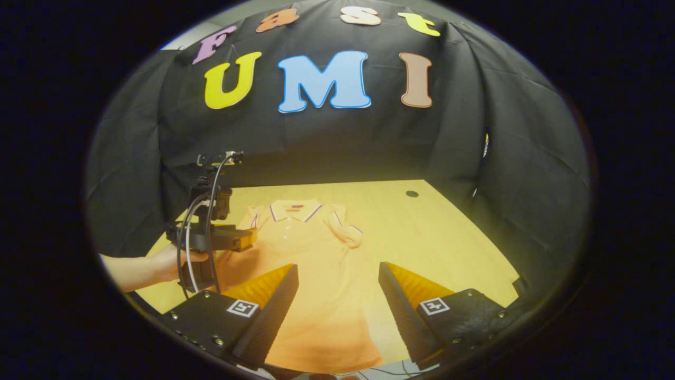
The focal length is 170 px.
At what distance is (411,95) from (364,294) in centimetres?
74.0

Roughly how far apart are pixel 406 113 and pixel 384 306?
27.99 inches

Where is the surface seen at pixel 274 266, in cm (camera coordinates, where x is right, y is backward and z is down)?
(-14.1, -32.6, 18.0)

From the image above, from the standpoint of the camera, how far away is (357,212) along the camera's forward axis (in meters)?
0.535

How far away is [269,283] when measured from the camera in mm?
102

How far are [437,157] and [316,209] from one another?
60.1 centimetres

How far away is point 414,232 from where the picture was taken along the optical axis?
1.409 feet

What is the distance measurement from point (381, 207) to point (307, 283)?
367 mm

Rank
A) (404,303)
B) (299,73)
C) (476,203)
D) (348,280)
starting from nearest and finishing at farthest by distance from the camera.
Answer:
(404,303) < (348,280) < (299,73) < (476,203)

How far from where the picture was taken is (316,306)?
0.242 m

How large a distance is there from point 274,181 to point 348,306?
62.9 centimetres

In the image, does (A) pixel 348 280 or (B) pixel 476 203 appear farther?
(B) pixel 476 203

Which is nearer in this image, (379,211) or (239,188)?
(379,211)

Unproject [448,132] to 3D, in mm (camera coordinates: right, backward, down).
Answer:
(491, -586, -313)

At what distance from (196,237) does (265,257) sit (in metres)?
0.208

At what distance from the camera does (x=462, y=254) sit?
1.066 feet

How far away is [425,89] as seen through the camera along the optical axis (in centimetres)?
48.8

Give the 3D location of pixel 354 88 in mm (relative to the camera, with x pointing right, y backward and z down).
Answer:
(60, -496, -437)

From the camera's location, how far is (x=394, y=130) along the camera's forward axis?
608mm

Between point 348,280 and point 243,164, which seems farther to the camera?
point 243,164

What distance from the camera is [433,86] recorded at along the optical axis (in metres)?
0.479

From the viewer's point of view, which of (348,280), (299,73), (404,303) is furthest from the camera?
(299,73)

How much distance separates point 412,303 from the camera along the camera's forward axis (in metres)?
0.074
